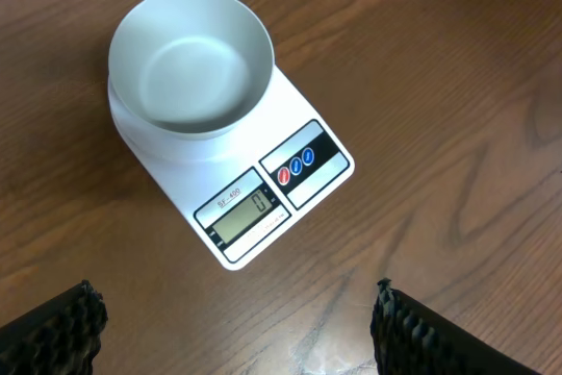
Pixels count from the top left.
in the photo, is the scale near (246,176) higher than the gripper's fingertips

Yes

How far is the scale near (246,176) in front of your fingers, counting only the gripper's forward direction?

19.8 centimeters

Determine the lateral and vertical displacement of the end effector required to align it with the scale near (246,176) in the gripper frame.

Right by 0.5 centimeters; down by 4.9 centimeters

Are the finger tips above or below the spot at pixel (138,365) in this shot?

Above

